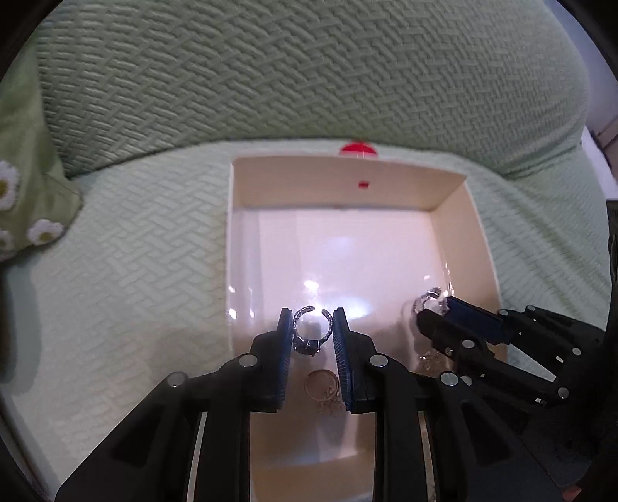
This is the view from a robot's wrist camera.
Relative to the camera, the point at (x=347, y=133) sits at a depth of 7.3 inches.
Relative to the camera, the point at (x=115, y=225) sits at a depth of 5.4 inches.
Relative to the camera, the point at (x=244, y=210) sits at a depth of 5.9 inches.
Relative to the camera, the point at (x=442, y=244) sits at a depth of 6.4 inches.
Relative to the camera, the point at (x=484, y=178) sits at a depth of 8.0 inches.
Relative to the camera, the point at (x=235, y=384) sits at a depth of 2.5 inches.
